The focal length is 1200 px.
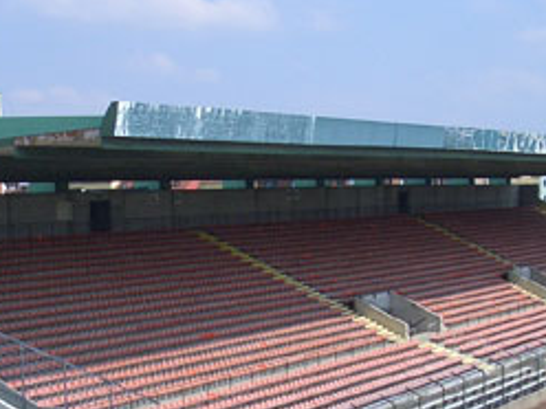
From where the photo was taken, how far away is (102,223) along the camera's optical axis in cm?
3111

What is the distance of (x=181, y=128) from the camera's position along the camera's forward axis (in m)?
18.8

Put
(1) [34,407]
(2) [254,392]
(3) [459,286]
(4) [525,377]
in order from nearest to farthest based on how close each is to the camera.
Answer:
(1) [34,407]
(2) [254,392]
(4) [525,377]
(3) [459,286]

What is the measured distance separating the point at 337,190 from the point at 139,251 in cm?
1303

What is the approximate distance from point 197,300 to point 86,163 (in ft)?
19.7

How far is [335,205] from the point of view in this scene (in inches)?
1637

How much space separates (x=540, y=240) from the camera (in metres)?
48.1

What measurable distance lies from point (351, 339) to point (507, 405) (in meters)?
4.07

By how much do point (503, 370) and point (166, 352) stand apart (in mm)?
8184

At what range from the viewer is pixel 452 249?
41970 mm

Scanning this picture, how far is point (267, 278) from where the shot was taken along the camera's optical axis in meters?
31.7

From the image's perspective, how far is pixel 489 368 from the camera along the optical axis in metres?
30.1

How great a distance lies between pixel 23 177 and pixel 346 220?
16.3 metres

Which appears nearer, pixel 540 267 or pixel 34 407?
pixel 34 407

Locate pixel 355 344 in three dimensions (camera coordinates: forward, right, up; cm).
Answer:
(2916, 199, -338)

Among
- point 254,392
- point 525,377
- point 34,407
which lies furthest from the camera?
point 525,377

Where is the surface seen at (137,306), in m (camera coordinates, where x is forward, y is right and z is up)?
(26.33, -2.99, -2.25)

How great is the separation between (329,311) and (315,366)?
14.0 ft

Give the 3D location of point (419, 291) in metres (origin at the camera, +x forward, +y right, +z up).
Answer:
(34.91, 4.17, -2.51)

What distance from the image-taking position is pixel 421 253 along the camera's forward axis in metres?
39.8

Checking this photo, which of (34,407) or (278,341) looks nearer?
(34,407)

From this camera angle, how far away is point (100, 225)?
1222 inches

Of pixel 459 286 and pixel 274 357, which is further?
pixel 459 286
